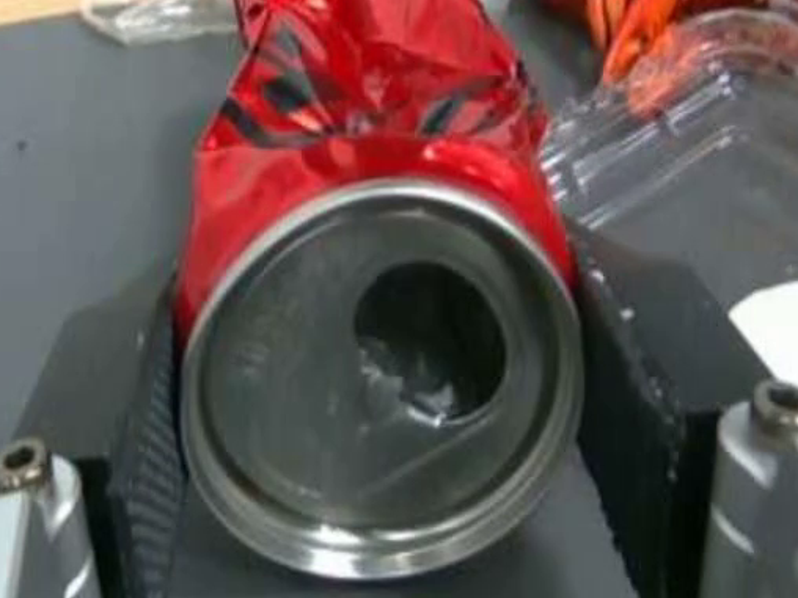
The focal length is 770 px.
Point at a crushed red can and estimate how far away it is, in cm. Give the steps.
Position in the image: (382, 368)
Opposite edges: (191, 223), (556, 209)
Size in the image = √((556 − 191)² + (223 − 209)²) = 365 px
Physical size ≈ 5.2 cm
Depth = focal length × physical size / size in the image = 770 × 5.2 / 365 = 11.0 cm
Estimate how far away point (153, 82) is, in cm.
24.7
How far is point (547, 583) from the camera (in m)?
0.117
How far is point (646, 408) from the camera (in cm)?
8.7
